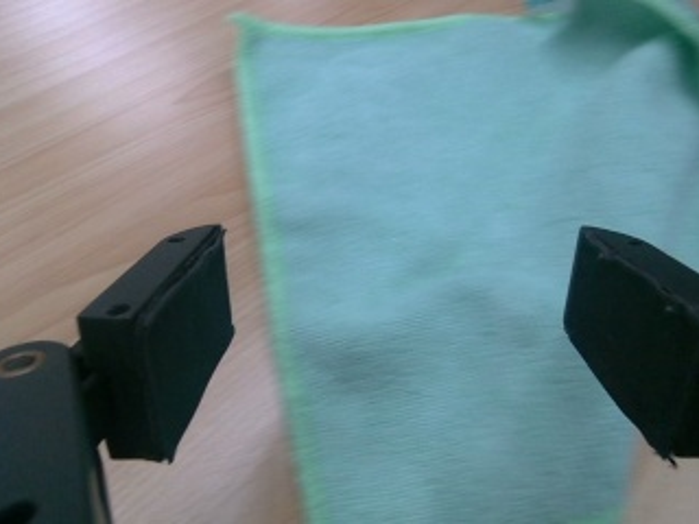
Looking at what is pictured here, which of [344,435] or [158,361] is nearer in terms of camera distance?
[158,361]

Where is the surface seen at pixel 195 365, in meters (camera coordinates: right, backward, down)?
(-0.027, -0.085, 0.018)

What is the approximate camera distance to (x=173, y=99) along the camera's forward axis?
224 millimetres

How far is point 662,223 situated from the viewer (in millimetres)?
195

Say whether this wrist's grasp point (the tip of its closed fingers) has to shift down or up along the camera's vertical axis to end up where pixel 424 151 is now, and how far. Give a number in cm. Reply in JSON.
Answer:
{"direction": "up", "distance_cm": 5.1}

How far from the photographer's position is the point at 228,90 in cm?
22.8

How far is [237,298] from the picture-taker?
0.17 m

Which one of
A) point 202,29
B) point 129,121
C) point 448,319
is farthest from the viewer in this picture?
point 202,29

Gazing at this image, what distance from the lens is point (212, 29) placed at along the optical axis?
253mm

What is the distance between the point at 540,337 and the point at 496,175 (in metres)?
0.08

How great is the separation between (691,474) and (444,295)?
96 millimetres

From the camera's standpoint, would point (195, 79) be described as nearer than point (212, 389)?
No

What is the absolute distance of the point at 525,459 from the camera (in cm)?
14.5

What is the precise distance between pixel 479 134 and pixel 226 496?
17.9 cm

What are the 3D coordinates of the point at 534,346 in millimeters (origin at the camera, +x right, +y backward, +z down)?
(65, -165, 30)

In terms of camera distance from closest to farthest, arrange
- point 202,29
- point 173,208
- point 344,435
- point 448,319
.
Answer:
point 344,435, point 448,319, point 173,208, point 202,29

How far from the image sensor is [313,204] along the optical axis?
19.4cm

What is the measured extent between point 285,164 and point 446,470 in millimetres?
135

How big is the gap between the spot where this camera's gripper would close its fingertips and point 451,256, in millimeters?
76

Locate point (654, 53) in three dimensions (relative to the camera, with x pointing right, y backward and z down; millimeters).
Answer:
(170, -255, -116)

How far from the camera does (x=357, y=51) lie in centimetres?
24.7

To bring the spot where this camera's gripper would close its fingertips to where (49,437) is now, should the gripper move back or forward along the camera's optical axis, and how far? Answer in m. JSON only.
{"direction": "back", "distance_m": 0.056}

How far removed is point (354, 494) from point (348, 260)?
8.0 centimetres

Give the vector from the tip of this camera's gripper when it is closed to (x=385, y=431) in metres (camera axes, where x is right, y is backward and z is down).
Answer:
(-0.003, -0.038, 0.051)

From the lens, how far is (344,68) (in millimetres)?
239

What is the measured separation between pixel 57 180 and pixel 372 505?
17.3 centimetres

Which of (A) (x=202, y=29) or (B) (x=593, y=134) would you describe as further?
(A) (x=202, y=29)
